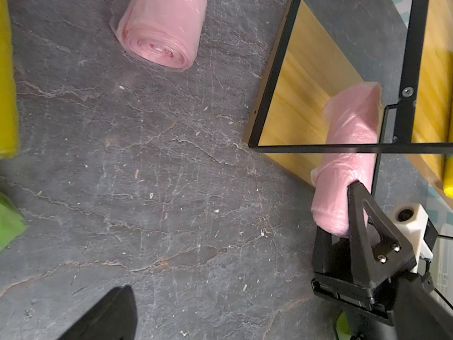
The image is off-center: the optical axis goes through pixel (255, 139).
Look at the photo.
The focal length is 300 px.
Query: Position of the pink roll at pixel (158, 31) w.r.t. the fingertips, camera axes x right, y up, z forward, in inches.
Result: -2.9, 4.8, 4.9
